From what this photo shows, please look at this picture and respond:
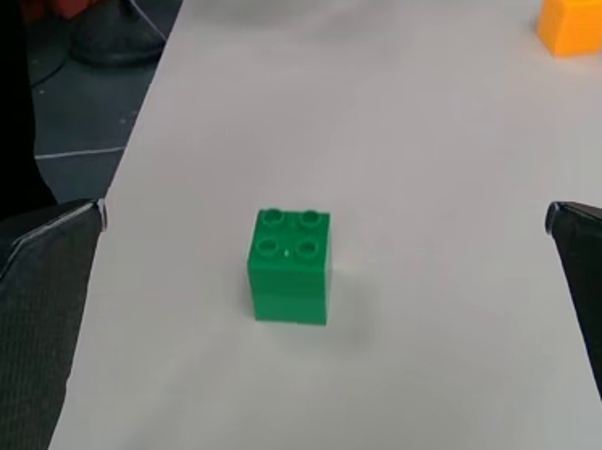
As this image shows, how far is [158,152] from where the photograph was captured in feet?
1.149

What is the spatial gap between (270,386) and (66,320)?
176 mm

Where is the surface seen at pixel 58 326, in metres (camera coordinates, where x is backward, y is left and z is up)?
(-0.083, 0.031, -0.013)

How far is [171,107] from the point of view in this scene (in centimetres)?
37.5

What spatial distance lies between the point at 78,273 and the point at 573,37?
0.379m

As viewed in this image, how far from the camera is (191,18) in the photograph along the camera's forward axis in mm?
435

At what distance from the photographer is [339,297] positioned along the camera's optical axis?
281 mm

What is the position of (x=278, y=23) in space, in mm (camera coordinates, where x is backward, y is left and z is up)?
(-433, 16, 141)

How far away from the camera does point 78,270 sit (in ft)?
0.301

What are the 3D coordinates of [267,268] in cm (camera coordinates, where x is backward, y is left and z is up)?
(-24.4, 1.3, -1.6)

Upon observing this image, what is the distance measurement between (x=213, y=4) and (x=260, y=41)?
60mm

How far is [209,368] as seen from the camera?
0.261 meters

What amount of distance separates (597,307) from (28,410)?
74mm

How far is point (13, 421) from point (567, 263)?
0.080 m

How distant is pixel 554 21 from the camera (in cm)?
38.9

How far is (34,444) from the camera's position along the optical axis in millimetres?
76

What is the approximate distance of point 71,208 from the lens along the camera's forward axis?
0.299 feet
